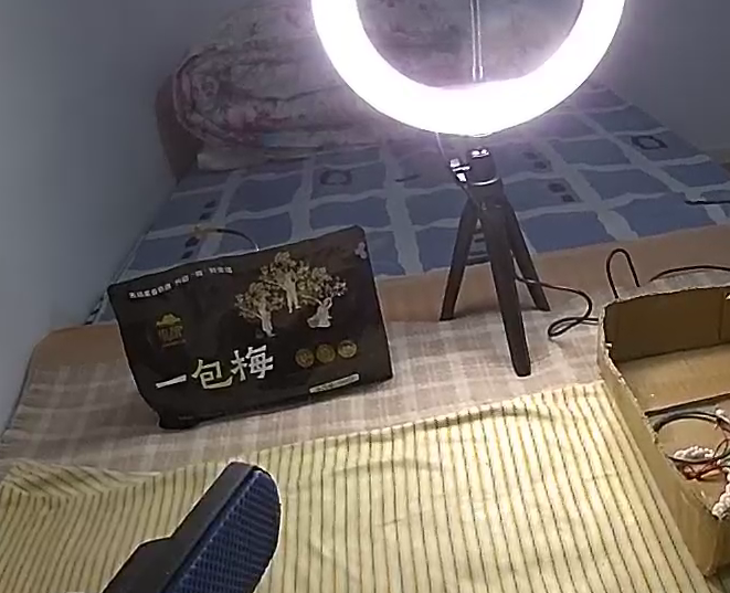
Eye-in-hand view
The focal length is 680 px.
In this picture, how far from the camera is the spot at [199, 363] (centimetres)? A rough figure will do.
Roughly 60 centimetres from the viewpoint.
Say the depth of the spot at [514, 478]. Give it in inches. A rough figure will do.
19 inches, roughly.
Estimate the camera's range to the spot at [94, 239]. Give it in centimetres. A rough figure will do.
Close to 97 centimetres.
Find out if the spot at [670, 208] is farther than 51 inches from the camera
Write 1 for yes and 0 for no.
0
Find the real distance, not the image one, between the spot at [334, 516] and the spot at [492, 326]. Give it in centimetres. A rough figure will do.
They're about 28 centimetres apart.
